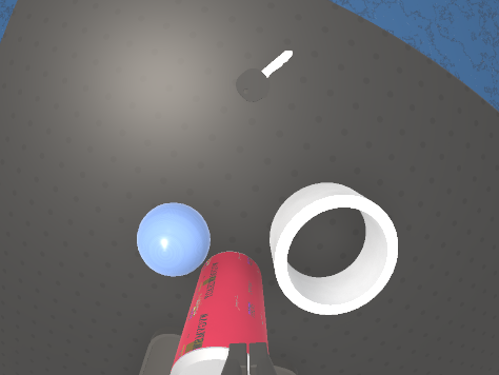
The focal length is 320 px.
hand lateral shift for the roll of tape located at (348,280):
right by 8.7 cm
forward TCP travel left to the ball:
9.6 cm
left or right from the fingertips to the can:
left
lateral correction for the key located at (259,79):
right
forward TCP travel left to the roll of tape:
12.9 cm
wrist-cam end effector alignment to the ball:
left by 4.8 cm and up by 1.7 cm
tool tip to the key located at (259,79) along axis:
14.5 cm
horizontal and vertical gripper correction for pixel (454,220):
right by 20.0 cm and up by 1.4 cm
